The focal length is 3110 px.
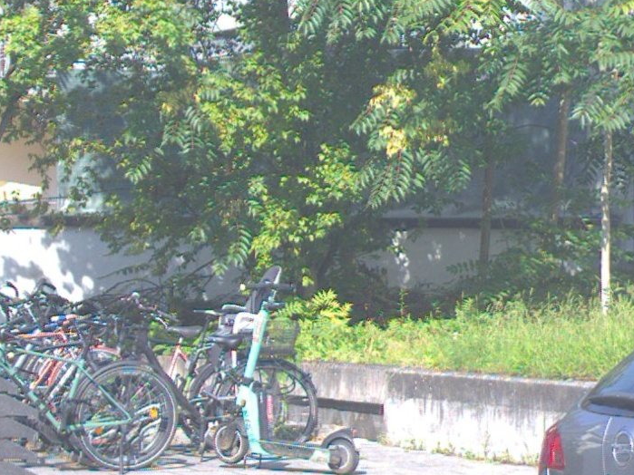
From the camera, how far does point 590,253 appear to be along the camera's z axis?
2621 cm

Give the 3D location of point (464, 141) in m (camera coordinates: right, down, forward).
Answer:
(1.17, -0.75, 24.65)

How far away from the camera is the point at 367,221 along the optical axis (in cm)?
2575

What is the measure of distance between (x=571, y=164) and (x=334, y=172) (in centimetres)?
207

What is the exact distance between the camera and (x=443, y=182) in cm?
2469

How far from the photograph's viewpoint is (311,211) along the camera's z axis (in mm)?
25272

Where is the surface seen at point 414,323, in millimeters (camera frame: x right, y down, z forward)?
(899, 780, 28392)

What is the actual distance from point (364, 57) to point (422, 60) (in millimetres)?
2219

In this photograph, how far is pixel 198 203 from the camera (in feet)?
92.5

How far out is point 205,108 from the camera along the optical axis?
83.9 feet

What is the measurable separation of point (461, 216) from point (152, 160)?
4969mm

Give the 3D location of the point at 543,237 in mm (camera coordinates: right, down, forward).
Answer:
(1918, -1, 26229)

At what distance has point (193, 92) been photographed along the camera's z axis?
25943 millimetres

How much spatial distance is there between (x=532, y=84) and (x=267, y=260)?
291cm

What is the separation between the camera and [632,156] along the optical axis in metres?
27.7

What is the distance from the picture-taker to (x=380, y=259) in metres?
29.7

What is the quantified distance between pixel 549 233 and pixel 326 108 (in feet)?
7.88
